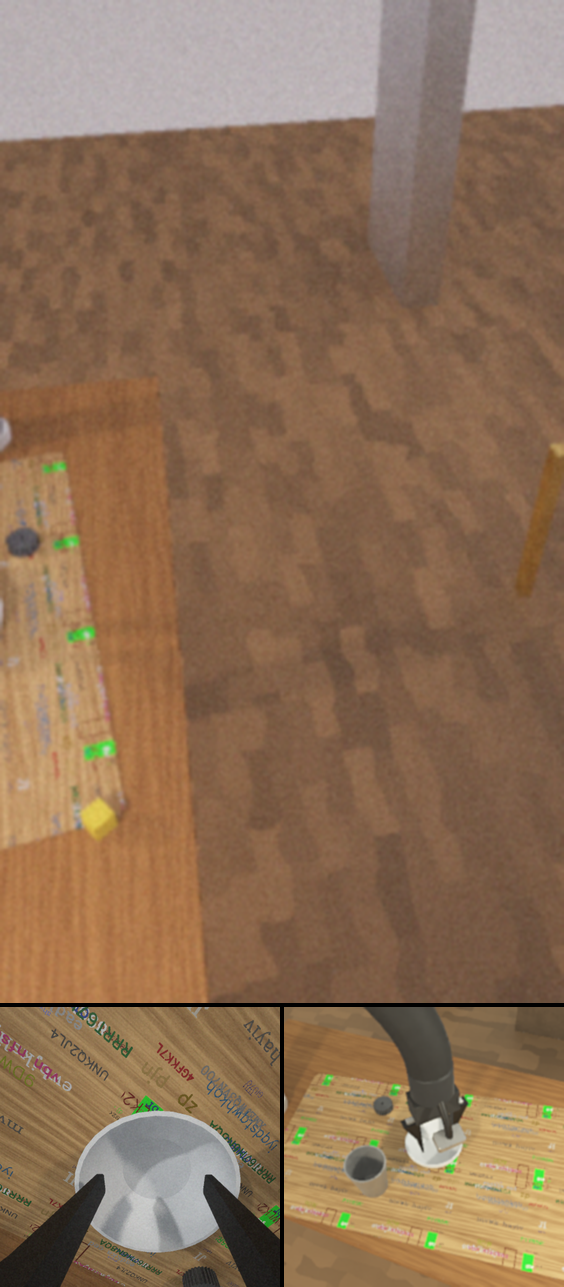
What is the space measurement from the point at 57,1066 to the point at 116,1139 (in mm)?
71

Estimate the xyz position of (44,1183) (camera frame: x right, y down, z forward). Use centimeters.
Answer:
(-9.3, 3.6, 16.0)

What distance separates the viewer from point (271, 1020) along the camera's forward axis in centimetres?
9.8

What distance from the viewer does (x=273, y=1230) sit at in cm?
15.8

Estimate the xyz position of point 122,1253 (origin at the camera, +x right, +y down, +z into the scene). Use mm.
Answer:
(-20, 130, 186)

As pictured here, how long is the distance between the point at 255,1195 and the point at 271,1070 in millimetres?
118

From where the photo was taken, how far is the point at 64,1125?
13.8 centimetres

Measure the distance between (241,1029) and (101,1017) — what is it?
0.329 ft

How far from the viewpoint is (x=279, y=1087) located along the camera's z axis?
11.1 centimetres

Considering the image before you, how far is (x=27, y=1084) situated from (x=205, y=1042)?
0.141 meters

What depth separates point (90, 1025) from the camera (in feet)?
0.365

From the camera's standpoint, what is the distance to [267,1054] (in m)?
0.104

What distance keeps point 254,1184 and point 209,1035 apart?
5.54 inches

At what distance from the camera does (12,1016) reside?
11.5cm

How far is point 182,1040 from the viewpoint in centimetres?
10.8

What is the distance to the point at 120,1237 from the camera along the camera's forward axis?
0.130m

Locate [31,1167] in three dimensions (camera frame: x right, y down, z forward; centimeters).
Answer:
(-10.2, 2.0, 15.5)
